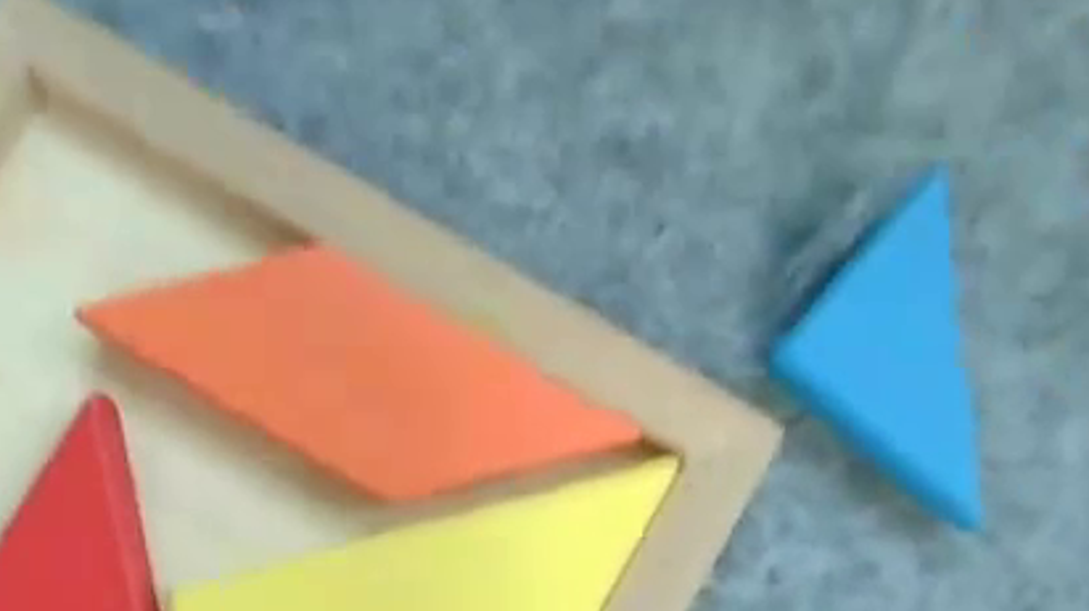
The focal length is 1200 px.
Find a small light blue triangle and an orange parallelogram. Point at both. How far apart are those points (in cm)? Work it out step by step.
Small light blue triangle: at (889, 350), depth ≈ 17.5 cm
Orange parallelogram: at (350, 363), depth ≈ 17.7 cm
Gap across the image ≈ 7.9 cm
Depth gap = 17.7 - 17.5 = 0.2 cm
Straight-line distance = √(gap across the image² + depth gap²) = √(7.9² + 0.2²) = 7.9 cm
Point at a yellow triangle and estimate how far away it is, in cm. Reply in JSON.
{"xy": [434, 599], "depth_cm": 17.5}
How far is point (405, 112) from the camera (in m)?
0.192
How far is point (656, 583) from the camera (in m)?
0.175
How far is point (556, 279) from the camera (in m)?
0.188
